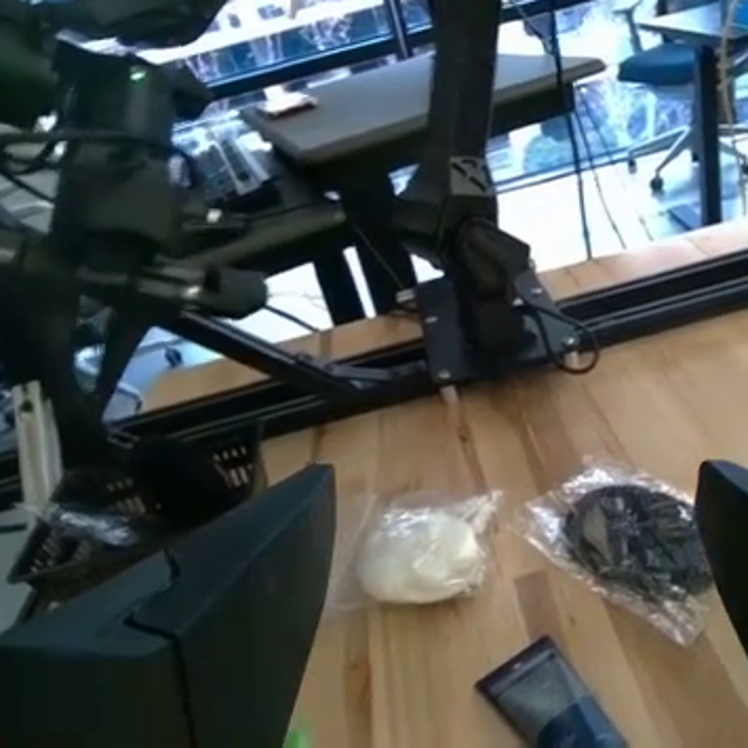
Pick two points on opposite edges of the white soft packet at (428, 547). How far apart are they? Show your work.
True span ≈ 8.0 cm
Endpoints: (359, 547), (487, 547)
Apparent span = 487 − 359 = 128 px
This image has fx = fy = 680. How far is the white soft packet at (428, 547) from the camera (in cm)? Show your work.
Distance from the camera = focal length × true span ÷ apparent span = 680 × 8.0 ÷ 128 = 42.5 cm
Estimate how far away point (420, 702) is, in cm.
34.6
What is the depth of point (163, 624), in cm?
5.8
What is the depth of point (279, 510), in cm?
8.5
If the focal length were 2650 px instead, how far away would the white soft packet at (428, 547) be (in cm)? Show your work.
Distance from the camera = focal length × true span ÷ apparent span = 2650 × 8.0 ÷ 128 = 165.6 cm
